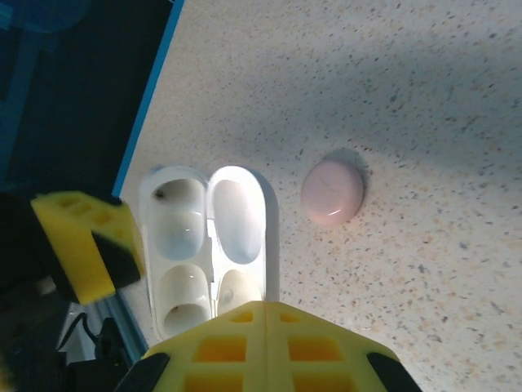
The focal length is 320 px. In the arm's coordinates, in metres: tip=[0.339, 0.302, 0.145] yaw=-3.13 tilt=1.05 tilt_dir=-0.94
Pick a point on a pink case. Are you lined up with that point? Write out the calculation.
Pink case: at (332, 192)
Where the gripper would land if it went straight down: (432, 310)
Offset right in the picture ~ -0.045 m
Offset up in the picture ~ 0.079 m
Picture right, in the arm's axes = (cos(yaw), sin(yaw)) = (cos(-3.13), sin(-3.13)) = (-1.000, -0.012)
Picture up, in the arm's axes = (-sin(yaw), cos(yaw)) = (0.012, -1.000)
Move = offset right * picture right + offset up * picture up = -0.045 * (-1.000, -0.012) + 0.079 * (0.012, -1.000) = (0.046, -0.078) m
Goal = tip + move = (0.339, 0.302) + (0.046, -0.078) = (0.385, 0.224) m
Distance to move = sqrt(0.046**2 + (-0.078)**2) = 0.091 m
Lined up (within 0.02 m)? 0.091 >= 0.02, so no
